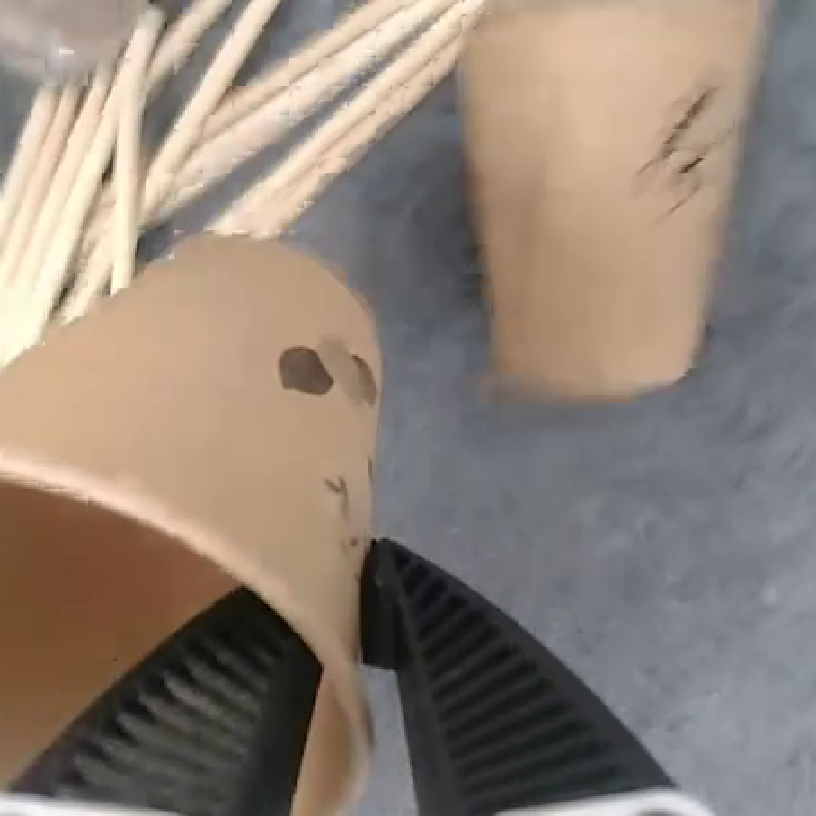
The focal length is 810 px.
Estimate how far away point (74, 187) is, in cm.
23.0
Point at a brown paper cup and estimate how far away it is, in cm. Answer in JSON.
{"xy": [606, 108], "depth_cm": 18.1}
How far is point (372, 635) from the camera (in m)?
0.121
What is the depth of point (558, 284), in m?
0.201
